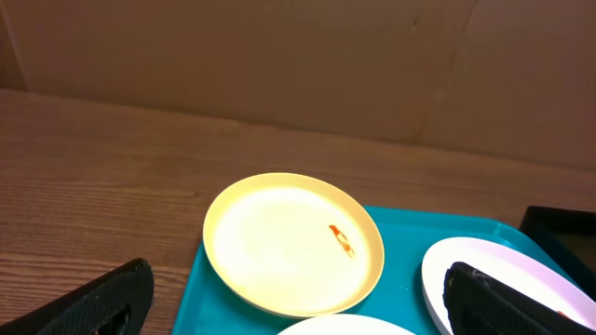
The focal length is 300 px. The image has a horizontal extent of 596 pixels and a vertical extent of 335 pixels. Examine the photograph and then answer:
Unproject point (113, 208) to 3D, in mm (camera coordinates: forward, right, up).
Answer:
(336, -209, -45)

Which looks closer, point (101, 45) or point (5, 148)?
point (5, 148)

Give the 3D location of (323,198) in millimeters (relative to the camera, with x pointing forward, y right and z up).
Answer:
(376, 29, -37)

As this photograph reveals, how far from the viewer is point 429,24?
1.732ft

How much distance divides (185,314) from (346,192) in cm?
27.5

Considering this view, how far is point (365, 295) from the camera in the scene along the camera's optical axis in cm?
26.8

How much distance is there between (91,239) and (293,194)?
0.217m

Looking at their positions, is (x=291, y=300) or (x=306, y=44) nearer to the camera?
(x=291, y=300)

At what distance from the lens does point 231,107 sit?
59.1cm

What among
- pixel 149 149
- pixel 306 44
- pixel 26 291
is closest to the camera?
pixel 26 291

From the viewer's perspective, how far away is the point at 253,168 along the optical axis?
45.6cm

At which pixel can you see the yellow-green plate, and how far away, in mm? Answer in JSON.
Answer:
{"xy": [292, 239], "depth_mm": 329}

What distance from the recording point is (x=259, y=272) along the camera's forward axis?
0.289 m

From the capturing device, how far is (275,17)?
20.06 inches

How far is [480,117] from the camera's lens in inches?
24.85

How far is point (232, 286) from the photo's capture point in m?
0.256

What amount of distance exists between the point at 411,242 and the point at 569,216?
9.93 inches

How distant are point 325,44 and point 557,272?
0.465 meters
